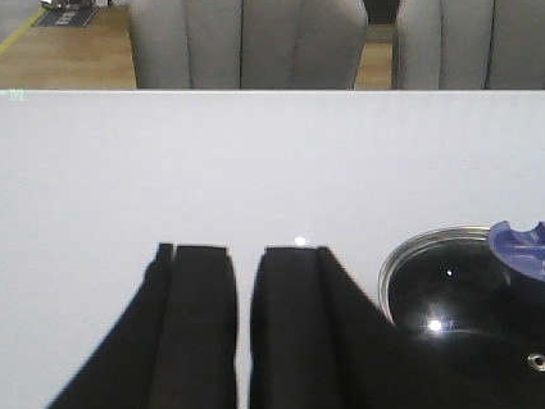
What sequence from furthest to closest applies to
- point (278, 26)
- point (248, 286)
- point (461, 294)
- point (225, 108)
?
point (278, 26) > point (225, 108) > point (248, 286) > point (461, 294)

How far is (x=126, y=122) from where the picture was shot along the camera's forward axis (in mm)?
787

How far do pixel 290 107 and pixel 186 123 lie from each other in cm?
15.1

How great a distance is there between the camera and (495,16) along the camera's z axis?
1.336 metres

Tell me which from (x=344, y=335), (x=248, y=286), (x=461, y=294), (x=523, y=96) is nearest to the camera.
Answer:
(x=344, y=335)

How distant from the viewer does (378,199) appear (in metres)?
0.664

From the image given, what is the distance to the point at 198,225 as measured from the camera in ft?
1.999

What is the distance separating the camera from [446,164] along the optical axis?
0.735 meters

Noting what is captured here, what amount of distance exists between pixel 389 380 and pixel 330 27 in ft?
4.081

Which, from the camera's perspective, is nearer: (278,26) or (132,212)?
(132,212)

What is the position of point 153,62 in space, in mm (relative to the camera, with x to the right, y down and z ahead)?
(-240, -286, 1237)

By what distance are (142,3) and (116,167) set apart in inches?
24.26

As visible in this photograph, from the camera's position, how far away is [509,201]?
0.674 m

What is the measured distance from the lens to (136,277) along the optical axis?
543mm

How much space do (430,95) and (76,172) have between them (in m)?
0.509

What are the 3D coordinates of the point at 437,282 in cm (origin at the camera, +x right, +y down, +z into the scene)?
(11.0, 5.1, 43.4)

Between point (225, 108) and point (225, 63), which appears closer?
point (225, 108)

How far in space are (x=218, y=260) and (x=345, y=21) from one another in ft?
3.944

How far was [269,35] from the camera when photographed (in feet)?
4.342

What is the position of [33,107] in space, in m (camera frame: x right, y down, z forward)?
(-0.315, -0.128, 0.812)

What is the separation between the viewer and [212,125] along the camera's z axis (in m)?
0.794

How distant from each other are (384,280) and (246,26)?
3.325 feet

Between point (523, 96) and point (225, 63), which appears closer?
point (523, 96)
